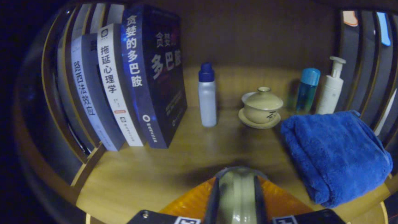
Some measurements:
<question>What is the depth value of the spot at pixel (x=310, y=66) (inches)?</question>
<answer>Its depth is about 11 in.</answer>
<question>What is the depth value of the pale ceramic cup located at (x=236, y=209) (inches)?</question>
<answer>Its depth is about 4 in.</answer>
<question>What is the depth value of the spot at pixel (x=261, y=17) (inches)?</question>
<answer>Its depth is about 10 in.</answer>
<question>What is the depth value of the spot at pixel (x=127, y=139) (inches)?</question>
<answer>Its depth is about 11 in.</answer>
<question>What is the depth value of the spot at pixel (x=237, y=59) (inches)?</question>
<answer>Its depth is about 12 in.</answer>
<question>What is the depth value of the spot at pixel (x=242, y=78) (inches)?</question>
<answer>Its depth is about 13 in.</answer>
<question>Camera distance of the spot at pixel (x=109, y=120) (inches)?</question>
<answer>10 in or so.</answer>
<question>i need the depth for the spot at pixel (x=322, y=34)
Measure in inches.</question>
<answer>The spot at pixel (x=322, y=34) sits about 9 in away.</answer>
